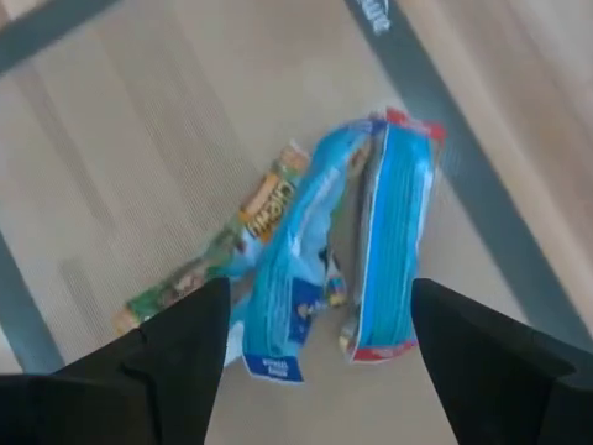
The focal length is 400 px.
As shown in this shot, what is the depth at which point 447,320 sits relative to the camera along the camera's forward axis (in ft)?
0.288

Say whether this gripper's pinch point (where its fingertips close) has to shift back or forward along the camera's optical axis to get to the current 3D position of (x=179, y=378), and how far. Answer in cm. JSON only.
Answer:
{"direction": "back", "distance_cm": 4.1}

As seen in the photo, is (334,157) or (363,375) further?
(363,375)

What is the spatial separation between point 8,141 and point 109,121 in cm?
6.7

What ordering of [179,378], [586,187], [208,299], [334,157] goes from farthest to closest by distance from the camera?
[586,187] → [334,157] → [208,299] → [179,378]

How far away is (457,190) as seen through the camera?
223 mm

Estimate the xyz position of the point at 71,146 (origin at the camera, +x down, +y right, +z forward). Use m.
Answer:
(-0.046, -0.137, 0.238)

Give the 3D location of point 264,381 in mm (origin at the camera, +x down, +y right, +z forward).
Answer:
(91, -18, 228)

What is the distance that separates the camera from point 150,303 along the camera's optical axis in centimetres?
19.9

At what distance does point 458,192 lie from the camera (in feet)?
0.732

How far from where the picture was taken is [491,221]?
0.727ft

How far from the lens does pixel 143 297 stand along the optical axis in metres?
0.201

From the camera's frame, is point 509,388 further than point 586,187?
No

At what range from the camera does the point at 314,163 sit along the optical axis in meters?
0.192

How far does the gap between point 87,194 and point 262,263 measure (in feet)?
0.418

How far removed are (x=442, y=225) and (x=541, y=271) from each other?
0.057 meters

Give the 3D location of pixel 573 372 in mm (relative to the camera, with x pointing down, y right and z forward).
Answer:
(22, 41, 61)

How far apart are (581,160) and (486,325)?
19.1 centimetres

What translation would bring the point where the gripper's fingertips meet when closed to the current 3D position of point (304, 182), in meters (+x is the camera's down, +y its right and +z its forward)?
(-0.038, -0.003, 0.080)

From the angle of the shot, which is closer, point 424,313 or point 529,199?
point 424,313

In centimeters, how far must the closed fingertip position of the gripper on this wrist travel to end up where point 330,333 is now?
12.5

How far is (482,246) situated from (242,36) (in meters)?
0.180

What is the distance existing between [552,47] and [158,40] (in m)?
0.223

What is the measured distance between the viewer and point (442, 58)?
0.225 metres

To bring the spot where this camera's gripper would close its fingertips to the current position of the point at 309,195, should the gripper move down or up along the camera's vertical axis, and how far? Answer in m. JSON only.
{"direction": "up", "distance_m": 0.031}

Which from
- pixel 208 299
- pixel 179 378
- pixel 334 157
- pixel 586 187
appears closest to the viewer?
pixel 179 378

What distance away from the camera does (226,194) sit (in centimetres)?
23.1
